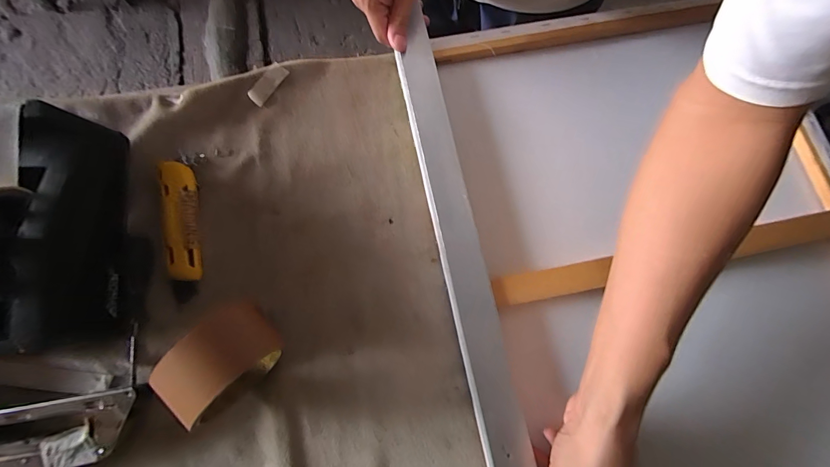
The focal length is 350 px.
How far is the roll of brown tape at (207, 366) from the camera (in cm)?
29.2
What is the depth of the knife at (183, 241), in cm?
35.7
